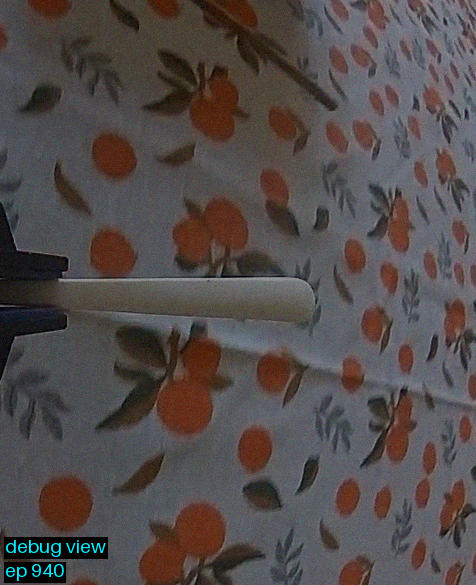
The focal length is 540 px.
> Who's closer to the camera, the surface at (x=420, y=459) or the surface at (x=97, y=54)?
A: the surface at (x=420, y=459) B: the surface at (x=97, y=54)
B
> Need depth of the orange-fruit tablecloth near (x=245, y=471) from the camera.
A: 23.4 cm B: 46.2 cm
A
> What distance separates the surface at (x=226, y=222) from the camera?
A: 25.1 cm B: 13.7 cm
A
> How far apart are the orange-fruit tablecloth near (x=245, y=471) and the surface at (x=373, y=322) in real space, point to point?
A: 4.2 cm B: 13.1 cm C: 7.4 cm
B
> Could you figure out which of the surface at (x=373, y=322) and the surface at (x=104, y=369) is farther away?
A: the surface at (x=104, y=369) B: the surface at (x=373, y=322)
B
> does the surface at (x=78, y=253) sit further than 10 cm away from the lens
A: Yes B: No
A
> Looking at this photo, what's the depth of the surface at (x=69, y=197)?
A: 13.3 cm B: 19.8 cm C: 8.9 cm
B
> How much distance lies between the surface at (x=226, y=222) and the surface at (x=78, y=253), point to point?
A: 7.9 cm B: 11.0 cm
A
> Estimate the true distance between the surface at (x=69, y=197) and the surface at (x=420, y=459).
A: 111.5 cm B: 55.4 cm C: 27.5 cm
C
